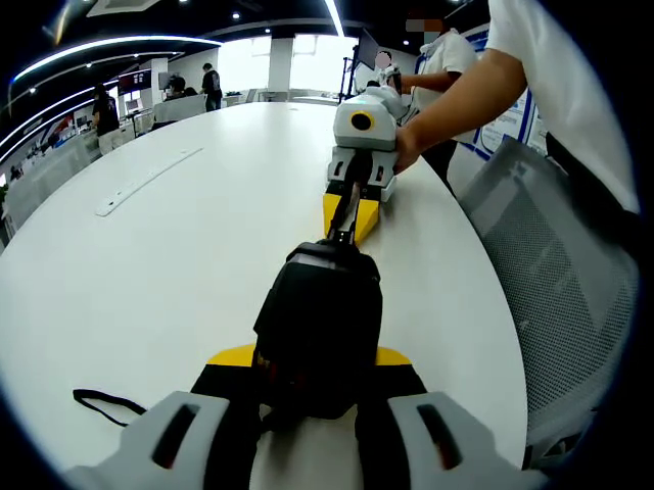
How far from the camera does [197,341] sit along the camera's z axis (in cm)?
12.5

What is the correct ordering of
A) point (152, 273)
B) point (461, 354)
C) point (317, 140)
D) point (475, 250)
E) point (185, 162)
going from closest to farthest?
1. point (461, 354)
2. point (152, 273)
3. point (475, 250)
4. point (185, 162)
5. point (317, 140)

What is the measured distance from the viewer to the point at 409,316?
161 millimetres

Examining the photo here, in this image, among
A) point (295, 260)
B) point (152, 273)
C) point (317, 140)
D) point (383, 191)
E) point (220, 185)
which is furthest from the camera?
point (317, 140)

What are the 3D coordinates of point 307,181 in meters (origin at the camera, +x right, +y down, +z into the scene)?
(-0.018, -0.105, 0.320)

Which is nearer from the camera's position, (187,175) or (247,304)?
(247,304)

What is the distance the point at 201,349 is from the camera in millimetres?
121

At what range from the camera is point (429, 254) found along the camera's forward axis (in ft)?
0.730

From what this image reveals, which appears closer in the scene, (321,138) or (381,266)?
(381,266)

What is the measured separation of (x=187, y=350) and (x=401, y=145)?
1.088 feet

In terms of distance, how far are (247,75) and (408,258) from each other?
6.491 metres

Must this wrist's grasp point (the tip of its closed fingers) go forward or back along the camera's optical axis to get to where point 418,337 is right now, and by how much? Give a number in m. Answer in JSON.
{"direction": "forward", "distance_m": 0.031}

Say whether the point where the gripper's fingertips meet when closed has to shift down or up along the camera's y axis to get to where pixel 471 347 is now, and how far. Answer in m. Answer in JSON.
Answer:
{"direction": "down", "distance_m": 0.027}

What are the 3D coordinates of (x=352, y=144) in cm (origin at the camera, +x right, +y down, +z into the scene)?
(4.2, -13.3, 24.8)

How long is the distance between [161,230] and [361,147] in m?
0.265

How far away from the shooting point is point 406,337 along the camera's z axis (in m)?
0.147

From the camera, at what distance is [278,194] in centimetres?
28.1

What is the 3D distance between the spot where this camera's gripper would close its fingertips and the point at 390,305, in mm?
78

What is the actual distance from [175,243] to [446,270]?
0.293 m

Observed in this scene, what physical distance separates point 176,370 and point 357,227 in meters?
0.197

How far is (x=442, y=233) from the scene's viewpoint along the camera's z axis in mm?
261

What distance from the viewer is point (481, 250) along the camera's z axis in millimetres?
245

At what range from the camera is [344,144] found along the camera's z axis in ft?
0.828

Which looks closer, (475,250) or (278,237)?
(278,237)

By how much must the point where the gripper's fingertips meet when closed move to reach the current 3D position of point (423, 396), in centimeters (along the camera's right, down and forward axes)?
(3.4, -0.7, -5.9)

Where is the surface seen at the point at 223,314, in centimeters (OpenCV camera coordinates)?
(-7.1, 4.9, 14.5)

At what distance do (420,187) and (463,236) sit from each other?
0.485 ft
